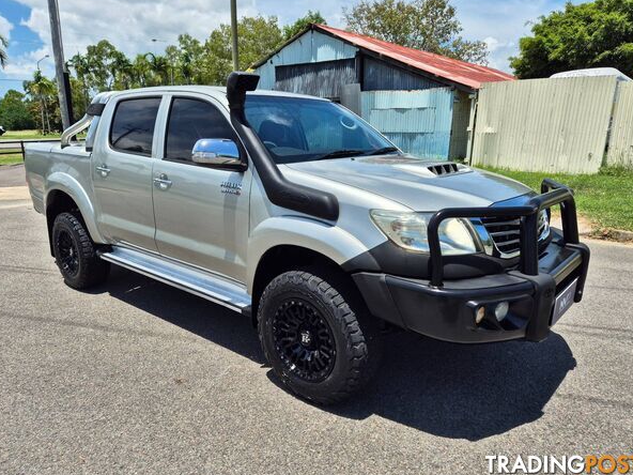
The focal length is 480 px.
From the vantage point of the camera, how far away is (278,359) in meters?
2.94

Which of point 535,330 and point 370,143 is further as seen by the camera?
point 370,143

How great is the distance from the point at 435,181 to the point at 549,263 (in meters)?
0.80

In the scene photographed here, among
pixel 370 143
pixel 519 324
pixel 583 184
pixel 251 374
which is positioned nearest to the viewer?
pixel 519 324

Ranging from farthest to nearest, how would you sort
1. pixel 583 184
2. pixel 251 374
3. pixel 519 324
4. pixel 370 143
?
pixel 583 184, pixel 370 143, pixel 251 374, pixel 519 324

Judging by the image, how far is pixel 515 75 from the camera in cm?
2443

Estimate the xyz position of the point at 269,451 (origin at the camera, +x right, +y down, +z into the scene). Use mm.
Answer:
(-236, 1089, 2433)

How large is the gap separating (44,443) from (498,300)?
242 cm

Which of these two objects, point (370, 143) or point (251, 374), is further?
point (370, 143)

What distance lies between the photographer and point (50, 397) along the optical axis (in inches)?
115

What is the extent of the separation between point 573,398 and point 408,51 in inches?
815

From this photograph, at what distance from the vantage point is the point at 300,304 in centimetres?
277

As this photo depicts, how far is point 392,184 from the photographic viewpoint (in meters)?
2.71

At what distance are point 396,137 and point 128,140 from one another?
13113 millimetres

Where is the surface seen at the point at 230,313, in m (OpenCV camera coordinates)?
(-0.77, 0.69, 4.31)

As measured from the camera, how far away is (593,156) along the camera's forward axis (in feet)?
39.9

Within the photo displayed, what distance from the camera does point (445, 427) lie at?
2650 mm

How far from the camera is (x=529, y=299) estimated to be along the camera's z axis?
2389 millimetres

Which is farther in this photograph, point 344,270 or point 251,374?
point 251,374

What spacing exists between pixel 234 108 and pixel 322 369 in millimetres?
1750

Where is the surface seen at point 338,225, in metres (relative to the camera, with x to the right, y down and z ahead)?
(0.12, -0.07, 2.58)

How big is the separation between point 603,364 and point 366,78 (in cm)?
1562

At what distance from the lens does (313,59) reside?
724 inches
